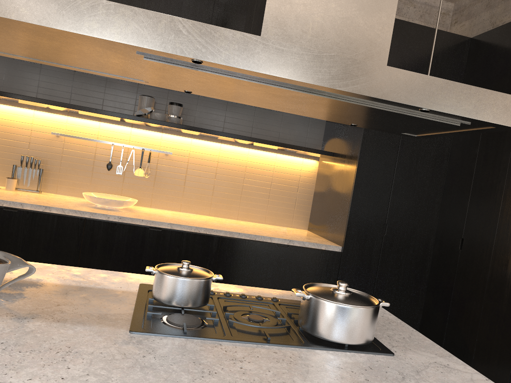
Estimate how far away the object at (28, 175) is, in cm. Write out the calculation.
Edges: (28, 155), (28, 191)
Real span ≈ 33.3 cm
Span in the image = 191 - 155 = 36 px
Focal length ≈ 440 px
Distance from the camera = focal length * real span / span in the image = 440 * 33.3 / 36 = 407.0 cm
